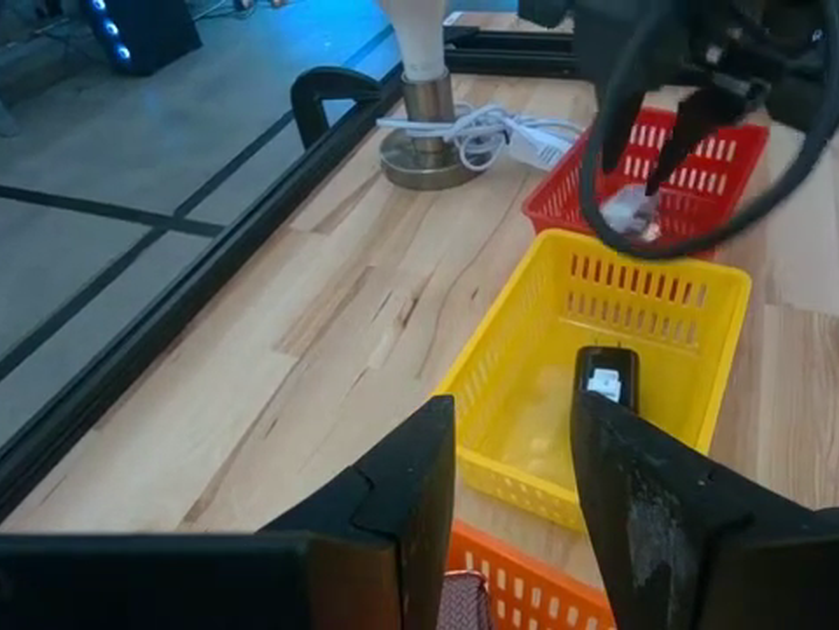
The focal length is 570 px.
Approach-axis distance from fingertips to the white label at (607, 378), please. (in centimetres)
15.2 cm.
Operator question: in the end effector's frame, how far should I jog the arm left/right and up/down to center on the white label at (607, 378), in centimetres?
Right 5.7 cm, down 6.5 cm.
